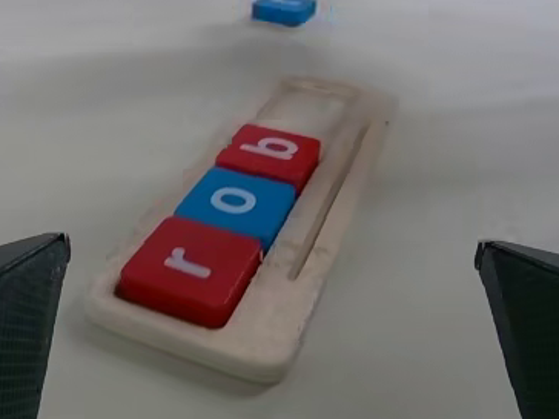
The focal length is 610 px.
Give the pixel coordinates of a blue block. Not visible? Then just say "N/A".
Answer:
(284, 8)
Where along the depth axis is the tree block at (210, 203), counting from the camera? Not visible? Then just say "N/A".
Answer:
N/A
